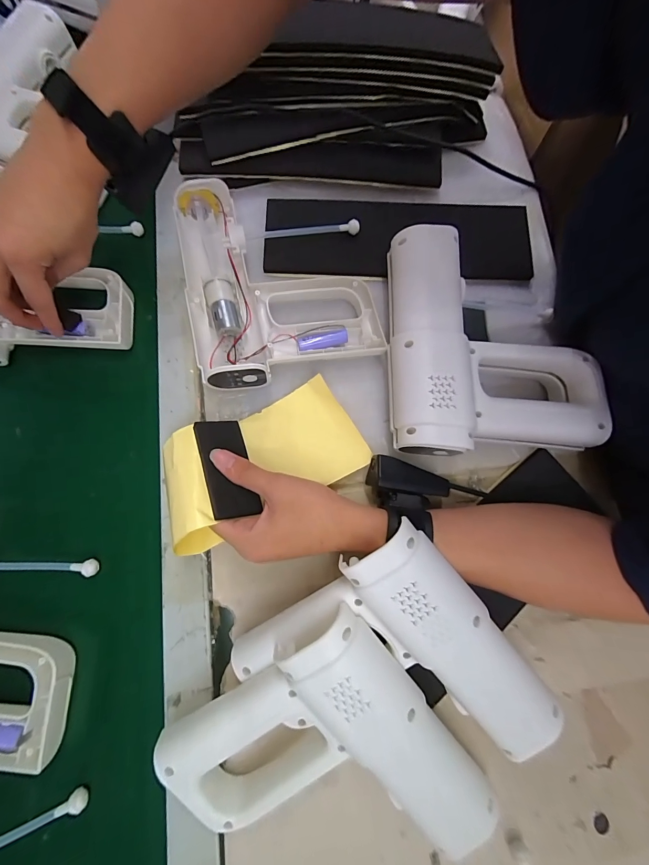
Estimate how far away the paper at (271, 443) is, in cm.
31.2
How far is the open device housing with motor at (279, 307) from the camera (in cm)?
35.3
